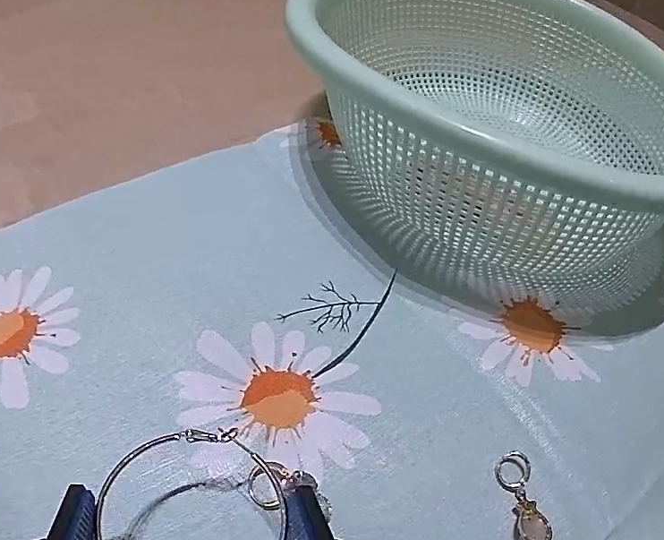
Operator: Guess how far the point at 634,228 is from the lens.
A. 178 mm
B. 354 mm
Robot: A. 178 mm
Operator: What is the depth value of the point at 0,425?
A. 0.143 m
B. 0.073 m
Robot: A. 0.143 m
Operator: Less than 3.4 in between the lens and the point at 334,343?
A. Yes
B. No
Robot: B. No
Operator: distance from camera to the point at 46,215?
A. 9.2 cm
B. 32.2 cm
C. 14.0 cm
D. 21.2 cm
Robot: D. 21.2 cm
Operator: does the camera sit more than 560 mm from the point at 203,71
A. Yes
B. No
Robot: B. No
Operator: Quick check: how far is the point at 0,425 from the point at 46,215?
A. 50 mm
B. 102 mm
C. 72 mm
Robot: B. 102 mm
